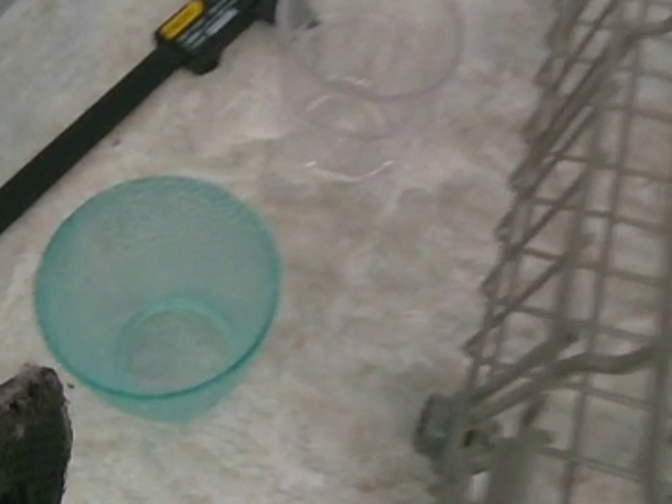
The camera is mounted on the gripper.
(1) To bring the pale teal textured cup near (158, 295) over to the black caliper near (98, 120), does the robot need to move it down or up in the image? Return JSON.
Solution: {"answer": "up"}
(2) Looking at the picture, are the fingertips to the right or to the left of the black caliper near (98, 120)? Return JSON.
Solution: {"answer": "right"}
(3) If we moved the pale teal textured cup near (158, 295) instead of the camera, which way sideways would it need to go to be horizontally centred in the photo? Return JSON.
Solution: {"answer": "right"}
